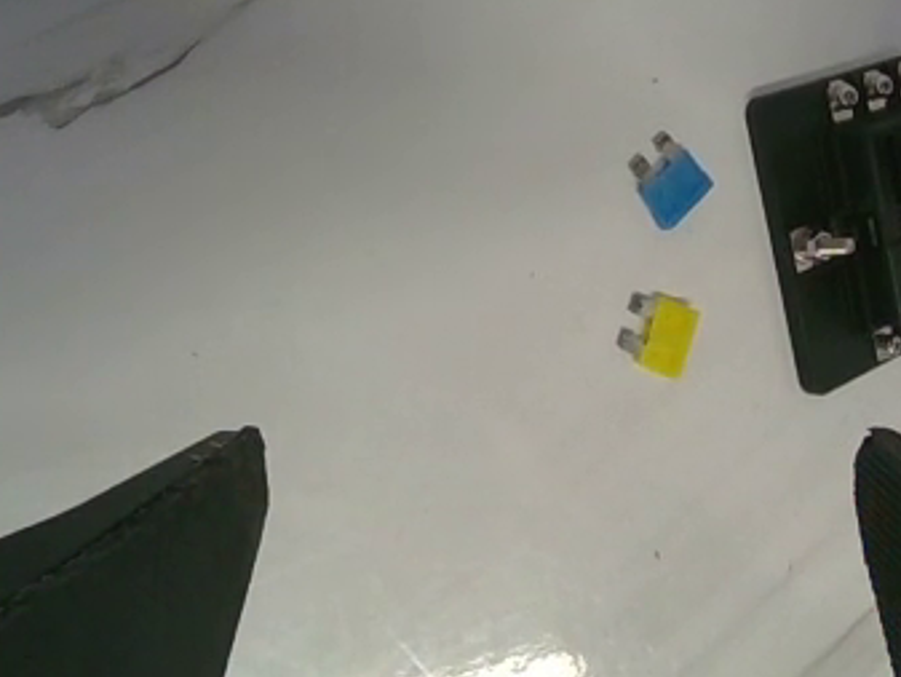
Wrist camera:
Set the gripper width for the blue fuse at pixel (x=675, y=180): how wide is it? 1.9 centimeters
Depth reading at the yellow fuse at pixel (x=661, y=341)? 26.8 centimeters
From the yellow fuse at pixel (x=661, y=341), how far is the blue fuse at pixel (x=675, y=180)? 4.1 centimeters
